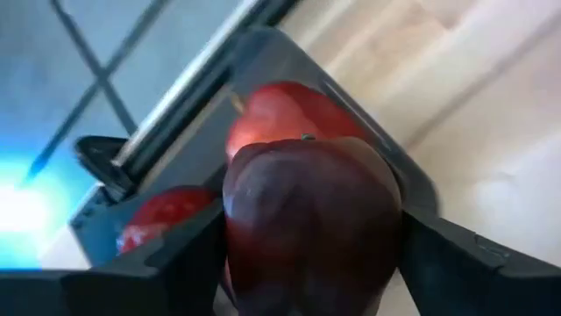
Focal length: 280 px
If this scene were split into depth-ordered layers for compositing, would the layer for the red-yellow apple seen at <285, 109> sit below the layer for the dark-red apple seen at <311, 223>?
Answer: yes
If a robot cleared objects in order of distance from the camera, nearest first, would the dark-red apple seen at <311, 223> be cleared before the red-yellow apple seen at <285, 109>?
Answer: yes
